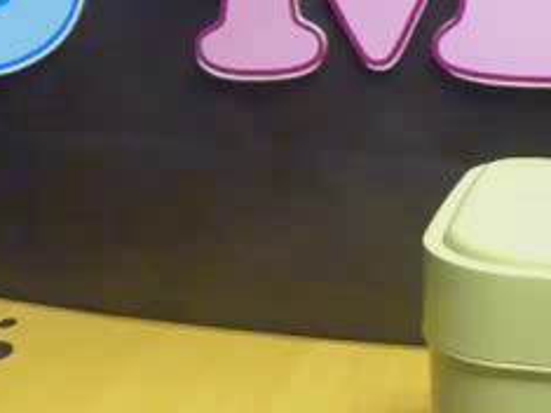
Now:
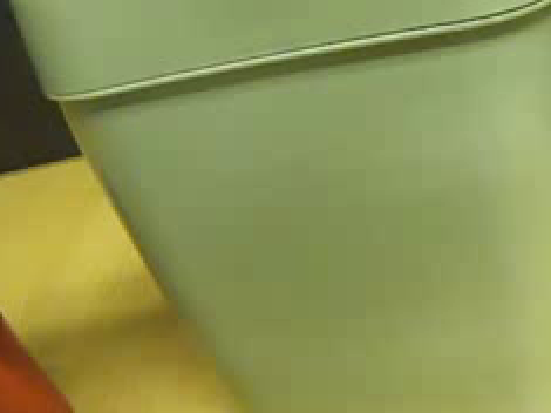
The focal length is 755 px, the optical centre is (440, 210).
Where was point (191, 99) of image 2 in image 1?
out of view
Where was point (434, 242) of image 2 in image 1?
out of view
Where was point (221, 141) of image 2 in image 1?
out of view
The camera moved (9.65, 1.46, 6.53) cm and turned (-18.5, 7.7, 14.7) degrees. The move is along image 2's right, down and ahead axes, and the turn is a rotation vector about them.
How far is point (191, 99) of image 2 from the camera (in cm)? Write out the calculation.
In image 1: out of view, so can't triangulate
Estimated depth ~ 23.1 cm
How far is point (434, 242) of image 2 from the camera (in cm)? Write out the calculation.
In image 1: out of view, so can't triangulate
Estimated depth ~ 27.5 cm
